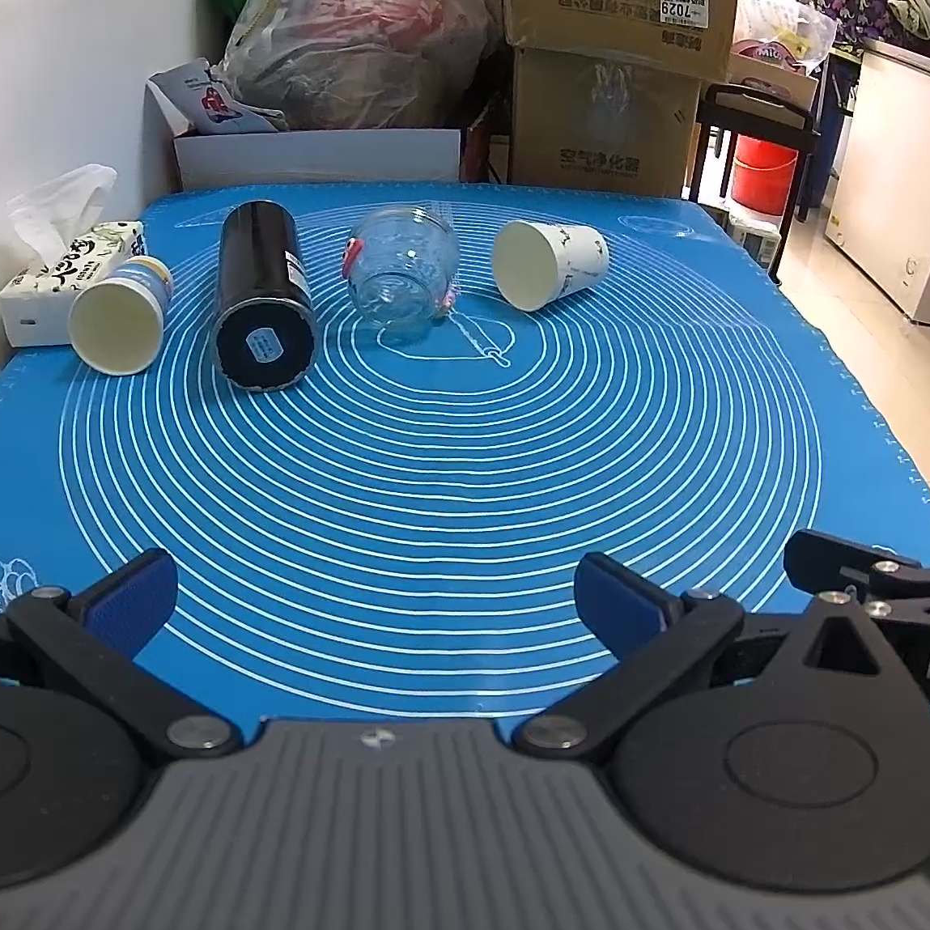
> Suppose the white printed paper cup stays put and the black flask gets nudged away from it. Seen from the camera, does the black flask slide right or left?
Left.
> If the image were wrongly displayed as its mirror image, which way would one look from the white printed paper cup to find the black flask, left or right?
Right.
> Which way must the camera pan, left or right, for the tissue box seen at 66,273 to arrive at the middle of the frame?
Left.
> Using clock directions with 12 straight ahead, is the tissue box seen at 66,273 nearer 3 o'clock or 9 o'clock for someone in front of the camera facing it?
3 o'clock.
